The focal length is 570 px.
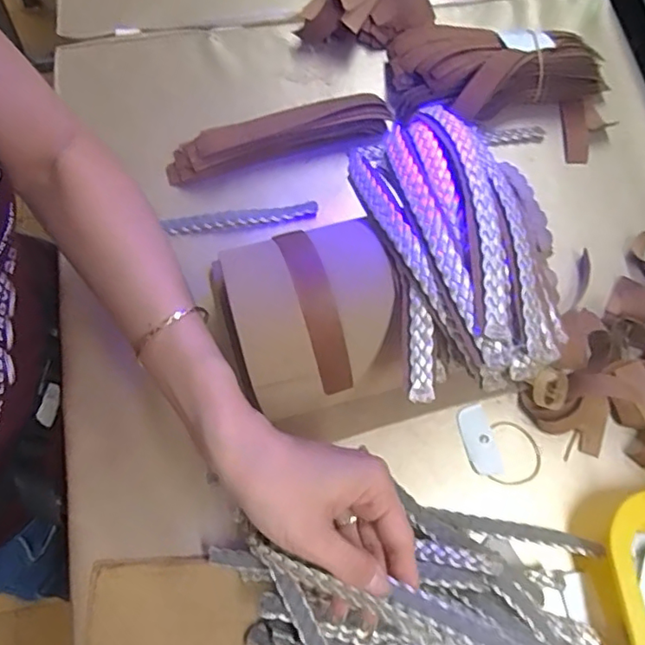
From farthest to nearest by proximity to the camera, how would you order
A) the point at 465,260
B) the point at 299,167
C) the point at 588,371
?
1. the point at 299,167
2. the point at 588,371
3. the point at 465,260

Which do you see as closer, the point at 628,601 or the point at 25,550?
the point at 628,601

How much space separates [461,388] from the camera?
0.420 m

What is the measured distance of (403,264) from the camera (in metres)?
0.327

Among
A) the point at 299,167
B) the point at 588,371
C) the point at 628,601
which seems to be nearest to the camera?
the point at 628,601

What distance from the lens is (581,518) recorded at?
399 mm

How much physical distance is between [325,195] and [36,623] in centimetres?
98.3

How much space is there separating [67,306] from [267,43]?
0.976ft

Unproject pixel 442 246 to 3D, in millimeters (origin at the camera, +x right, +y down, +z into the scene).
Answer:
(67, -43, 316)

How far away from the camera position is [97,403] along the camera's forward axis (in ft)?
1.376

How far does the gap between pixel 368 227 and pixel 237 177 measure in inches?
6.40

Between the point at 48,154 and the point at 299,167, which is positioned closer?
the point at 48,154

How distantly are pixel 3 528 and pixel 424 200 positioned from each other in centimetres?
38.5

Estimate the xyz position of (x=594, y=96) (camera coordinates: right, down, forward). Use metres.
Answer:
(0.237, -0.197, 0.495)

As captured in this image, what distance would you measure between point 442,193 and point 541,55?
0.751 feet

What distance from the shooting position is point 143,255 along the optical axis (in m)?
0.333

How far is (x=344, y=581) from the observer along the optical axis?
30.5cm

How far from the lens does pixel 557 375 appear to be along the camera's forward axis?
42.5 cm

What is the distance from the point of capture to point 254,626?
0.366 metres

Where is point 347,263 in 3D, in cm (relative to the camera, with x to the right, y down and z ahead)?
(1.6, -3.7, 35.4)

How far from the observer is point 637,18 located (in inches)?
21.14

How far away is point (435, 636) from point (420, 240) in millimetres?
215

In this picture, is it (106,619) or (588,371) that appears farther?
(588,371)
